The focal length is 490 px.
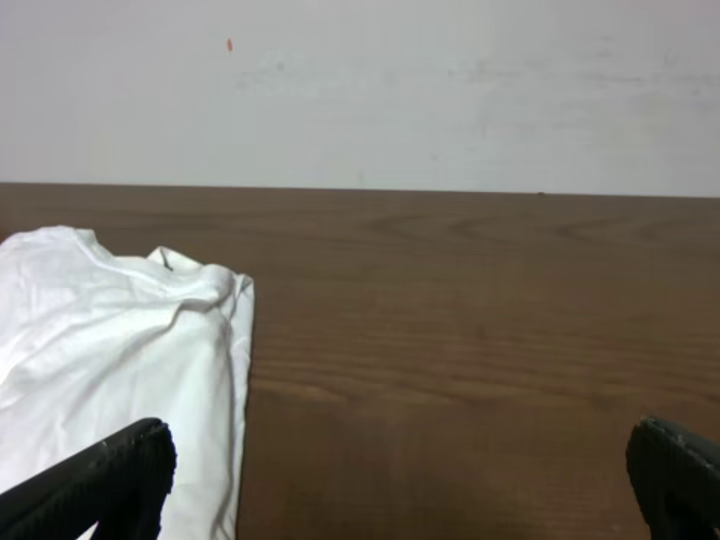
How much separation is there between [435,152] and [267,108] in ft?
0.666

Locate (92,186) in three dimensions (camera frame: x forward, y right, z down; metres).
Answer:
(0.640, -0.334, -0.104)

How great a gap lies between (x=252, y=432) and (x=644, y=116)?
1.751 feet

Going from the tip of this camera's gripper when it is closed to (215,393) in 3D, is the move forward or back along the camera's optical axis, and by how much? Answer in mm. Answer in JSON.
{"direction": "forward", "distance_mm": 200}

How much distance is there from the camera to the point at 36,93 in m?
0.597

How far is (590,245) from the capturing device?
1.585 feet

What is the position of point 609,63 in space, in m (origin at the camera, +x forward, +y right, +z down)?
(0.509, 0.274, -0.227)

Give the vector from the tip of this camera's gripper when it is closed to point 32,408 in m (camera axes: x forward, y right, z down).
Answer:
(0.161, -0.170, 0.035)

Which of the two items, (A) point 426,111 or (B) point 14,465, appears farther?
(A) point 426,111

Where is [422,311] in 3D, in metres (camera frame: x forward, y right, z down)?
(0.398, 0.052, 0.034)

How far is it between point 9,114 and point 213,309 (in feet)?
1.483

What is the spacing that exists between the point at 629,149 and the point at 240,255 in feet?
1.513

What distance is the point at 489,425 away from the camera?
29.7 cm

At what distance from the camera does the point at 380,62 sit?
1.759 ft

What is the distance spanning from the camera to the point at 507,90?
537 millimetres

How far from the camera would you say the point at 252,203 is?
58.7 centimetres

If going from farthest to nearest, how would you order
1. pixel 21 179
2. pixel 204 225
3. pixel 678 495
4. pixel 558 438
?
pixel 21 179 > pixel 204 225 > pixel 558 438 > pixel 678 495

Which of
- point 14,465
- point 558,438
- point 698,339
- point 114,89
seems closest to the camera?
point 14,465

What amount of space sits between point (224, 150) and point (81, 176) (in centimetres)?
19.3

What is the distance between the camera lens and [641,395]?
0.311 m

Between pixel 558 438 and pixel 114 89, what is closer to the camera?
pixel 558 438

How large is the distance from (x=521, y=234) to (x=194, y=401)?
1.191ft

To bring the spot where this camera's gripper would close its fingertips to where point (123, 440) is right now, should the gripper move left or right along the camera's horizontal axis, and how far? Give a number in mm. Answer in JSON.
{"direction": "left", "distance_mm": 47}

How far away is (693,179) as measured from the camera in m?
0.565

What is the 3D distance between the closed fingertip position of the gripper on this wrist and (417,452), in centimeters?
20.4

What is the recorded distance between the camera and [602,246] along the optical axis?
18.87 inches

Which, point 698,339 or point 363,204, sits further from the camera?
point 363,204
